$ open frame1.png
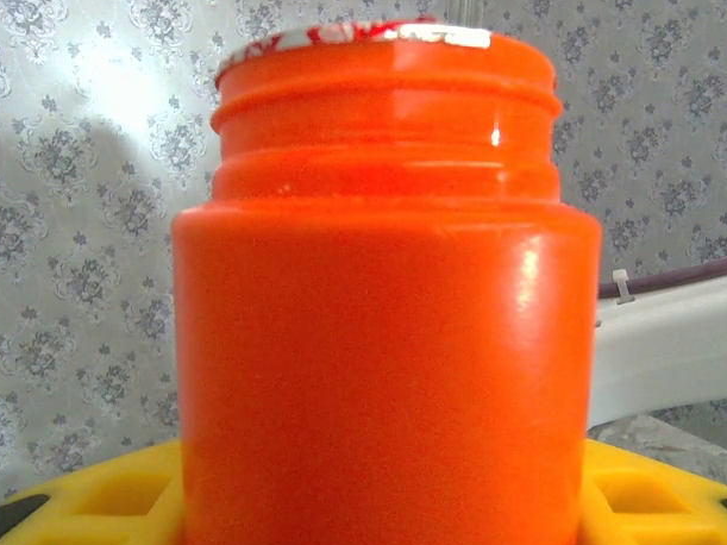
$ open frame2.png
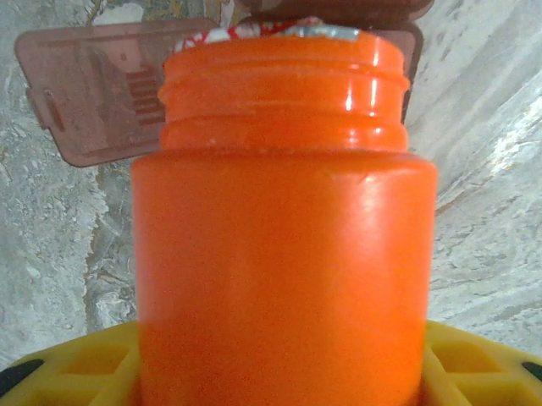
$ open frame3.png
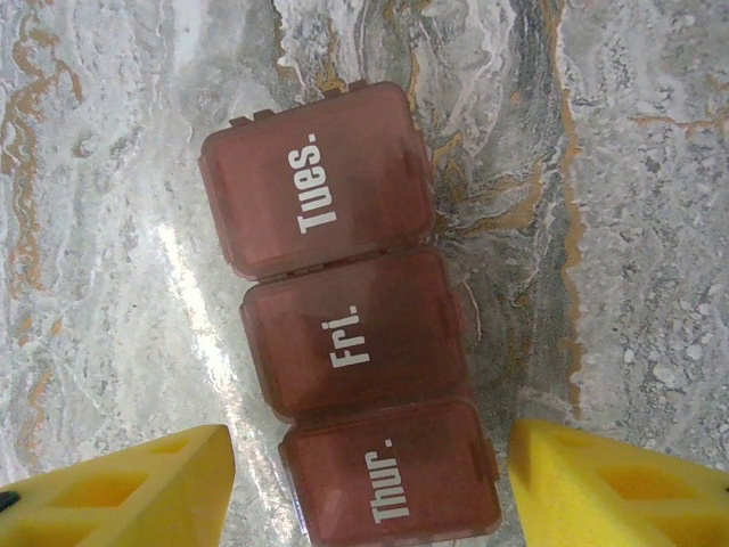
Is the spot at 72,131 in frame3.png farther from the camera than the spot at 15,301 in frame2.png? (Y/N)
N
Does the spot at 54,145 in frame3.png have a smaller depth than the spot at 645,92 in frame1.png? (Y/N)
Y
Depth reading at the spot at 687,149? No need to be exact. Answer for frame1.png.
About 60 centimeters
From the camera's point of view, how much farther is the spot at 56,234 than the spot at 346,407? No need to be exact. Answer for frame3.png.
About 3 centimeters
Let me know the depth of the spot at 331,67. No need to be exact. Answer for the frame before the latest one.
About 5 centimeters
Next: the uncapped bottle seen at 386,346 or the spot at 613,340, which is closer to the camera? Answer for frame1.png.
The uncapped bottle seen at 386,346
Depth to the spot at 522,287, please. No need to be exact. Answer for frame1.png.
About 5 centimeters
